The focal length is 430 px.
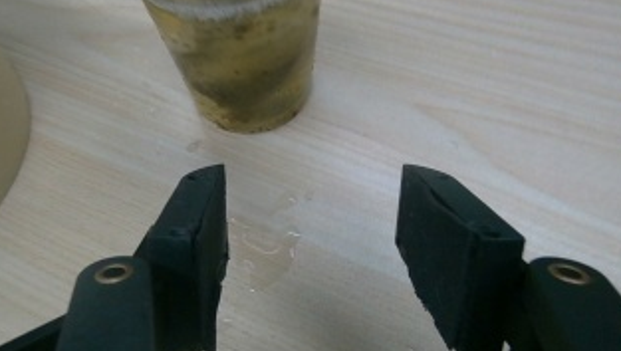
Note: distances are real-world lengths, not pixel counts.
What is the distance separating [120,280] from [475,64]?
0.166 meters

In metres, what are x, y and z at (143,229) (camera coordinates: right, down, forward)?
(-0.058, 0.019, 0.146)

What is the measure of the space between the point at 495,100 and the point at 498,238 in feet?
0.387

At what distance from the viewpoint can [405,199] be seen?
98 millimetres

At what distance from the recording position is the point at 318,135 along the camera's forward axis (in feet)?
0.541

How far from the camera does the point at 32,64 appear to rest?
0.605 feet

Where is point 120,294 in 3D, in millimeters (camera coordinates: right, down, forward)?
(-27, 17, 59)

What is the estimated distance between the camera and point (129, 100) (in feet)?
0.570

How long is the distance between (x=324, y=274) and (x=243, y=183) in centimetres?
4.4

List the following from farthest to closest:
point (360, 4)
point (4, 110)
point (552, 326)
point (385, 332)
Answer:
point (360, 4), point (4, 110), point (385, 332), point (552, 326)

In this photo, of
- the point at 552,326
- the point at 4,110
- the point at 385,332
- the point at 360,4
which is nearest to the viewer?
the point at 552,326

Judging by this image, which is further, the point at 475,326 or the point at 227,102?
the point at 227,102

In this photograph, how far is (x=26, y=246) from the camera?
0.466ft

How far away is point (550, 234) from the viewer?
0.147 meters

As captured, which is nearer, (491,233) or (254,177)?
(491,233)

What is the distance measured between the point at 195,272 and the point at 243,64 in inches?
3.12

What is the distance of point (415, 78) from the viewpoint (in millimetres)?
179

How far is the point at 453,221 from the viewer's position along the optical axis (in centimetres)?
7.7

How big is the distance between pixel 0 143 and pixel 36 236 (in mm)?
38

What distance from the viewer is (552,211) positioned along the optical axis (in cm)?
15.1

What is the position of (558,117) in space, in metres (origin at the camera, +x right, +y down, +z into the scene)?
(0.093, -0.022, 0.170)

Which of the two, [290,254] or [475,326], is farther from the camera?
[290,254]

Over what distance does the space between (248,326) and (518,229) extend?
0.093m
